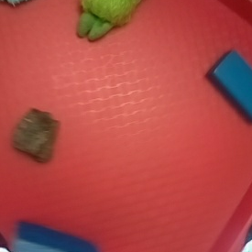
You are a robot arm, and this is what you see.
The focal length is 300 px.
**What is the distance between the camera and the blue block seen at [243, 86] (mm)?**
271 millimetres

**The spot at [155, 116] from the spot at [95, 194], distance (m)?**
0.086 metres

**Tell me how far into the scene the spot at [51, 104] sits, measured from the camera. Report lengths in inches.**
10.1 inches

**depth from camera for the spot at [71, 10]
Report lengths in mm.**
259 millimetres

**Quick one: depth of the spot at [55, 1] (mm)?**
257 millimetres

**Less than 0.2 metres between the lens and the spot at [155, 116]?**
no

